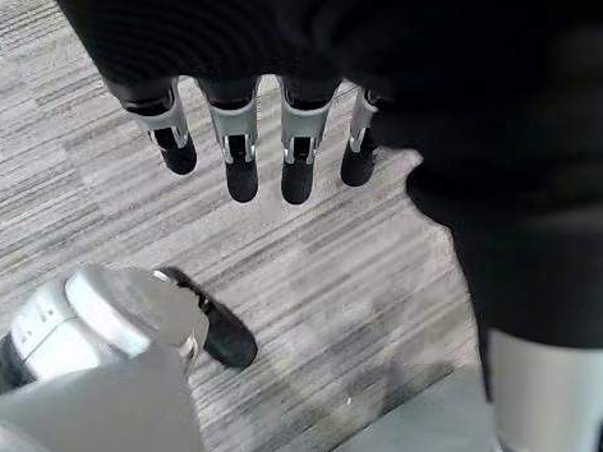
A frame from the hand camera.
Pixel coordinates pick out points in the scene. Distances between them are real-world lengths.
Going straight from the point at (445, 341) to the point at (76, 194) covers five hundred eighty-two millimetres.
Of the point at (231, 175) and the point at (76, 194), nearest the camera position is the point at (231, 175).
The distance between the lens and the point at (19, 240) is five hundred twenty-three millimetres.
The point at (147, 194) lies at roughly five hundred fifty-three millimetres from the camera.
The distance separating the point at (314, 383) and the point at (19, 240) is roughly four hundred fifty-nine millimetres.
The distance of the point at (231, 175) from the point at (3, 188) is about five hundred nine millimetres.
